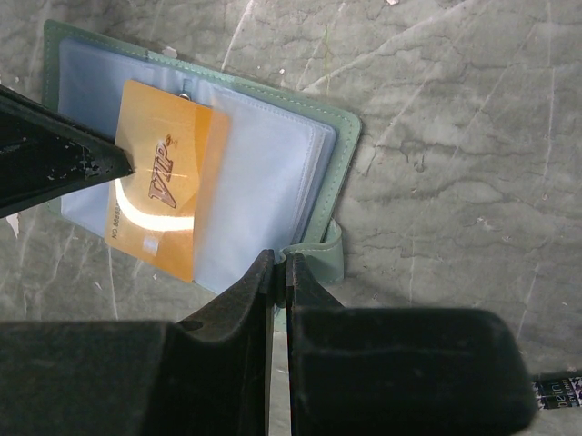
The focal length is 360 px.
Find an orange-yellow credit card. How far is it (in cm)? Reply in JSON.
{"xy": [162, 129], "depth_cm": 16.2}
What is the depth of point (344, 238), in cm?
15.3
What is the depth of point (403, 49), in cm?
12.8
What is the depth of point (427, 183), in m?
0.14
